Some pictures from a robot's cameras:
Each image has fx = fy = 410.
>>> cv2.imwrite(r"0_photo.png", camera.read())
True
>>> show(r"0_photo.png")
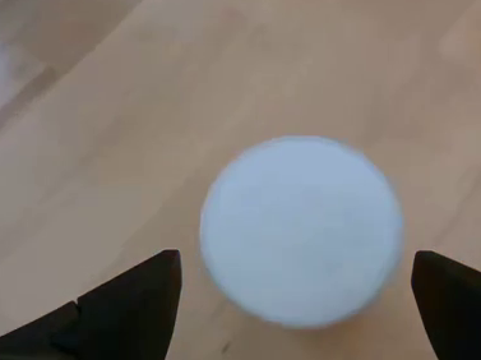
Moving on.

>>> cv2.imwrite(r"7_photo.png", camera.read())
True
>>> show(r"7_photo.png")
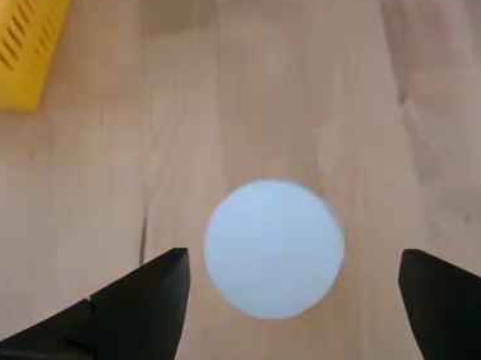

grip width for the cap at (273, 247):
1.7 inches
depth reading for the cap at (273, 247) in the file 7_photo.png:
5.0 inches
